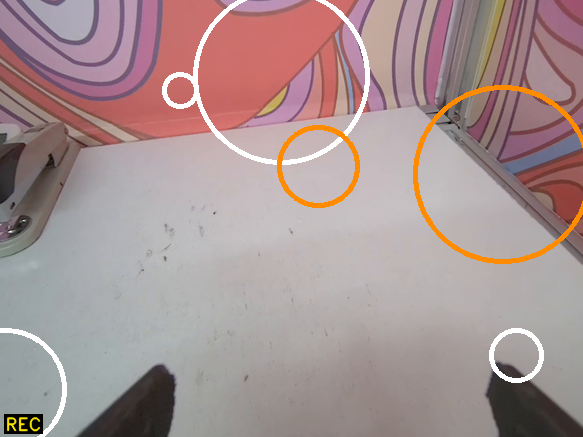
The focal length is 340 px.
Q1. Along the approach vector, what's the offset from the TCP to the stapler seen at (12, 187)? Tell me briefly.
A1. 0.172 m forward.

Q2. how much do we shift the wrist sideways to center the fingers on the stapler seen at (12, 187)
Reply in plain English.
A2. Roughly 0.234 m to the left for the stapler seen at (12, 187).

